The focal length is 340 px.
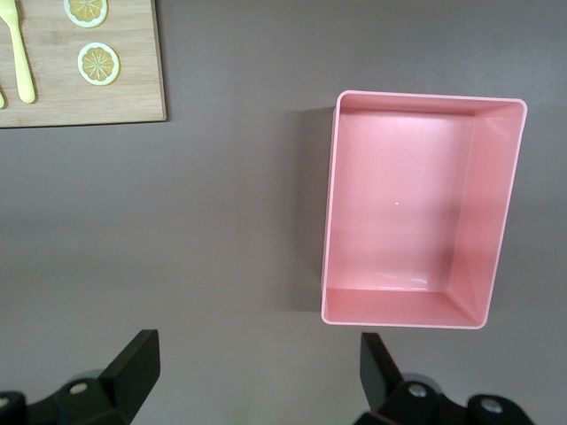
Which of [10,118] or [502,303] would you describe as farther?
[502,303]

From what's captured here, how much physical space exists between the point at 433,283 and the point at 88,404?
0.58m

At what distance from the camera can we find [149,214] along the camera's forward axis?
55.9 cm

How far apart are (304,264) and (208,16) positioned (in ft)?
1.33

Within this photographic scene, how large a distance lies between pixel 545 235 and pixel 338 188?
1.165 feet

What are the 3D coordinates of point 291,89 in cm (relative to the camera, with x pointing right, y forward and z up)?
(0.9, 51.6, 18.7)

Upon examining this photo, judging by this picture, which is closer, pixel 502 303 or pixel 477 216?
pixel 477 216

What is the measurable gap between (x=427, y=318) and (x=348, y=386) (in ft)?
0.74

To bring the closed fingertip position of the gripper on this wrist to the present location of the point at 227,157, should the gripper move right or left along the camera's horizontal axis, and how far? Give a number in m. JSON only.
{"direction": "left", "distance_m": 0.081}

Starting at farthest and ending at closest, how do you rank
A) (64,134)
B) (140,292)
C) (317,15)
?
(140,292) → (64,134) → (317,15)

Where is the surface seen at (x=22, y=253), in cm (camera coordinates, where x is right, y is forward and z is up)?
(-44.6, 57.5, -6.7)

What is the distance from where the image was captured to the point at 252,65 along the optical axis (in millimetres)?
508

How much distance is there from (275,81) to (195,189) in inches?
8.28

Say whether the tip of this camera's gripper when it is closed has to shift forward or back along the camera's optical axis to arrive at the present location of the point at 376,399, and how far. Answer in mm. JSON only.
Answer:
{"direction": "back", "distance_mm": 42}

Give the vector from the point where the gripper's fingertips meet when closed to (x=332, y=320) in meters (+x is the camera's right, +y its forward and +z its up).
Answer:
(0.078, 0.328, -0.093)

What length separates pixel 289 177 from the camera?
545 mm

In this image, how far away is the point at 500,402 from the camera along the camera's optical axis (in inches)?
3.73

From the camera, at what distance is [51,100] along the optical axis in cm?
51.3

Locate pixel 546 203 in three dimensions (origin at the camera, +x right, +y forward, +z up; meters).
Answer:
(0.423, 0.552, 0.017)

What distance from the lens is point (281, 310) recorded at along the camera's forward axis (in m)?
0.59

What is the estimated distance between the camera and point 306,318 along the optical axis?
1.964ft

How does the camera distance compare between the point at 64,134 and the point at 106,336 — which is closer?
the point at 64,134

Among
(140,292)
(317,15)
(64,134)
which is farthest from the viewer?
(140,292)

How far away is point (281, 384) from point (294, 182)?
14.74 inches

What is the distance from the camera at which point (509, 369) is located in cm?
62.0

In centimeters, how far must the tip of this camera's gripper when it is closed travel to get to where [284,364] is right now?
50.3

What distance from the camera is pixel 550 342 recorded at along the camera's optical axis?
1.992ft
